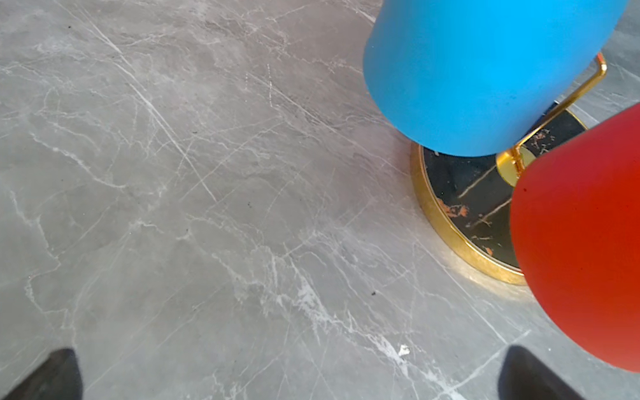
Q: does the surface at column 263, row 62 sit closer to the lens than the surface at column 292, row 243 does
A: no
Q: What's the straight distance from the surface at column 37, row 332 over to the surface at column 449, row 340? Roughly is fine.
A: about 26 cm
Q: please estimate depth for the surface at column 449, row 340
Roughly is fine.
A: about 31 cm
Q: Is the surface at column 37, row 332 nearer to the camera than the surface at column 296, row 17, or the other way round?
A: the surface at column 37, row 332
Q: Please tell me the depth of the surface at column 369, row 318 as seen from the camera. Roughly is fine.
A: about 30 cm
